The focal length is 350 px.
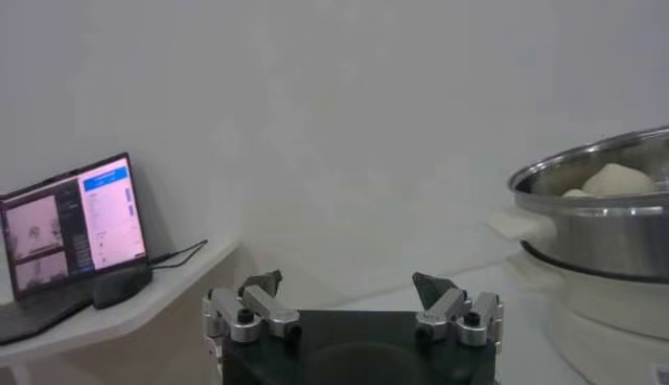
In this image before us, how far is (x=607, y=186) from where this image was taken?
41.1 cm

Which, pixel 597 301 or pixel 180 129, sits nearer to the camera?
pixel 597 301

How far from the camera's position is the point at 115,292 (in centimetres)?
51.1

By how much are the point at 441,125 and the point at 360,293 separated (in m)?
0.386

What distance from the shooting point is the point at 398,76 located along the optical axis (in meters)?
0.664

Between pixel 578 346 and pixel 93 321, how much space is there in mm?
588

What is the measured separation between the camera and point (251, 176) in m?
0.731

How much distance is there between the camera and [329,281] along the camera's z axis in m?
0.744

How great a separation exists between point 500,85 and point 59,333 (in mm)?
808

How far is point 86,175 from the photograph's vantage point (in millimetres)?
755

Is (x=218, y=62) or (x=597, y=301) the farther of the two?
(x=218, y=62)

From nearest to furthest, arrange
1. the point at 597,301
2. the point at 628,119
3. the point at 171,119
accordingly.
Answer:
the point at 597,301, the point at 628,119, the point at 171,119

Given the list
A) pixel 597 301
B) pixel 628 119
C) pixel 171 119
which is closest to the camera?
pixel 597 301

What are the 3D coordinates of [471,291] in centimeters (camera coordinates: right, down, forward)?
(24.8, 17.7, 62.5)

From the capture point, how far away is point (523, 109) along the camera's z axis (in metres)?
0.646

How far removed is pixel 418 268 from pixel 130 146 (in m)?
0.682

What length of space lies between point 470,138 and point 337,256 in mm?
361

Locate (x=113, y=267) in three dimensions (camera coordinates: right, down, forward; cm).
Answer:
(-47.6, 15.6, 72.8)

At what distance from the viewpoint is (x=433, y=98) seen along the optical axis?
2.175ft

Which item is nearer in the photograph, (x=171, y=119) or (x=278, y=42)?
(x=278, y=42)

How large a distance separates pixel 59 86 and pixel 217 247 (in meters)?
0.514

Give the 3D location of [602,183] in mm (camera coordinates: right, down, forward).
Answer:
(328, -13, 419)

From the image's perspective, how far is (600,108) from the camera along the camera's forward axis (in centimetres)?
62.6
